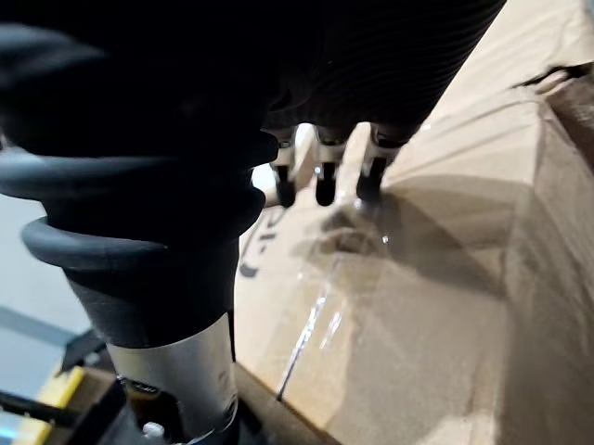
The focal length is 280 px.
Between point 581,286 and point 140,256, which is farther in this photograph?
point 581,286

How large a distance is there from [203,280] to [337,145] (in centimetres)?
8.9

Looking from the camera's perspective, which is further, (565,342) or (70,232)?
(565,342)

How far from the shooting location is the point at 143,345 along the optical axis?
0.075 m

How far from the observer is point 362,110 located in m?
0.098

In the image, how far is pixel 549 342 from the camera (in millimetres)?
96

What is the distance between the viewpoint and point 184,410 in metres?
0.092

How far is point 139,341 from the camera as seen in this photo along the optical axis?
7.4 centimetres

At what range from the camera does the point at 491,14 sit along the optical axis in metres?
0.066

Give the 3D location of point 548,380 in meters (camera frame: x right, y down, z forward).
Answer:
(0.087, 0.049, 0.093)

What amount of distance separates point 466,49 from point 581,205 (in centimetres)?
11.1

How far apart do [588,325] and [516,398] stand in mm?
54

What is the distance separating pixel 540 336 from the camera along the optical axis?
0.096 meters

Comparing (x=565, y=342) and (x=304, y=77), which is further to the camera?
(x=565, y=342)

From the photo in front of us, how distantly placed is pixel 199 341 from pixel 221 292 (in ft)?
0.051

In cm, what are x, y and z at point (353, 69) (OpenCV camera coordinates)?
(1.8, -4.8, 8.1)

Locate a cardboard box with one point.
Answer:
[446, 278]

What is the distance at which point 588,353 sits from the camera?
0.335ft
